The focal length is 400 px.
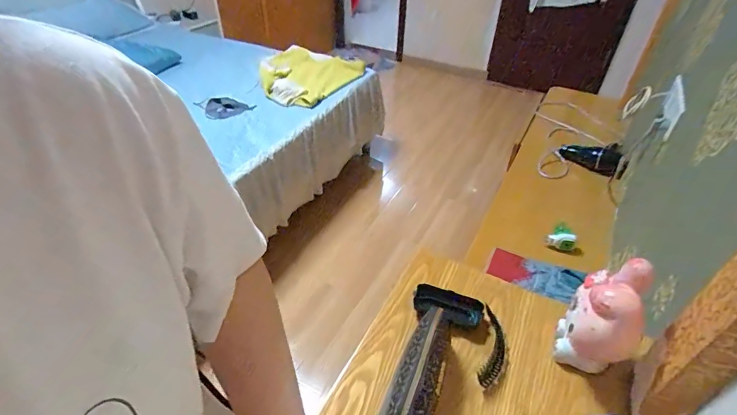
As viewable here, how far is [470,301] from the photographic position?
2.126ft

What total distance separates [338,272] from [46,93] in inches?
64.83

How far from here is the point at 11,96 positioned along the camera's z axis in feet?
0.534

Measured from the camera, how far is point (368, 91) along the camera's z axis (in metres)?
2.172

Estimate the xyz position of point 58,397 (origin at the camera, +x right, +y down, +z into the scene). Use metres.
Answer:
(-0.135, 0.082, 0.172)

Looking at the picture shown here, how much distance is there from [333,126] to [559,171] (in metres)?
0.973

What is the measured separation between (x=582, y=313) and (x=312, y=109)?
1.513 meters

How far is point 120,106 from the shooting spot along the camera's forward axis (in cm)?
19.0

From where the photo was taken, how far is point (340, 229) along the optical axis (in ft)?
6.152

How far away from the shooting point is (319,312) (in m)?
1.723

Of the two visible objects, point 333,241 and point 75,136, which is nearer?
point 75,136

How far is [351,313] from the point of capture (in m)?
1.702

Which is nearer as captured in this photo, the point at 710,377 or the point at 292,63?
the point at 710,377

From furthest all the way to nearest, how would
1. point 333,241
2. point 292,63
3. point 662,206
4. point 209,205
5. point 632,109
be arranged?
point 292,63 > point 333,241 > point 662,206 > point 632,109 > point 209,205

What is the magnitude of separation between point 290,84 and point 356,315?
1115 millimetres

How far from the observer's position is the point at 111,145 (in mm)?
188

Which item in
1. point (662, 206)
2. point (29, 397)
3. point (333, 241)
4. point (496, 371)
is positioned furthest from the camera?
point (333, 241)

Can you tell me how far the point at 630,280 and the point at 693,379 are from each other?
0.121 meters

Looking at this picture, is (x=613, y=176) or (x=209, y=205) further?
(x=613, y=176)

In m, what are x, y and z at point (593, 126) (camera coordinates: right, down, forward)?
(0.944, -0.339, 1.662)

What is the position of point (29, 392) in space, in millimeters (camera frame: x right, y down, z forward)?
(-140, 76, 163)

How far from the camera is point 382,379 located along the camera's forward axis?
0.558 meters
